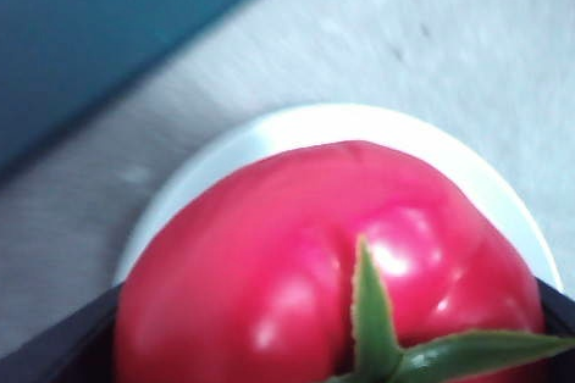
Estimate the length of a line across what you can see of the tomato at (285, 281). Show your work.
True size ~ 7.0 cm
Opposite edges: (115, 336), (485, 219)
Apparent size = sqrt((485 - 115)**2 + (336 - 219)**2) = 388 px
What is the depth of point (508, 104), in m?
0.31
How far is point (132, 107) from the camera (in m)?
0.27
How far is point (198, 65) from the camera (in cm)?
28.3
